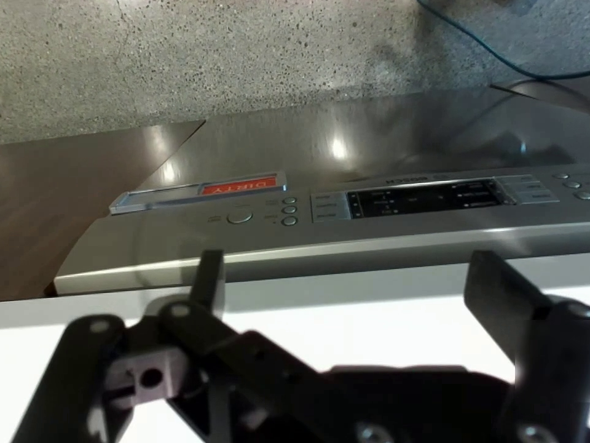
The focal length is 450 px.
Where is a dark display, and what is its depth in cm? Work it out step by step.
Location: (469, 194)
Edges: (349, 205), (495, 192)
Span in pixels = sqrt((495 - 349)^2 + (205 - 192)^2) = 147 px
Actual span: about 11.2 cm
Depth = focal length * actual span / span in pixels = 450 * 11.2 / 147 = 34.3 cm
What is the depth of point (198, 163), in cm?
63.8
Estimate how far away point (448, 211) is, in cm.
33.6
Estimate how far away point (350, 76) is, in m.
1.038
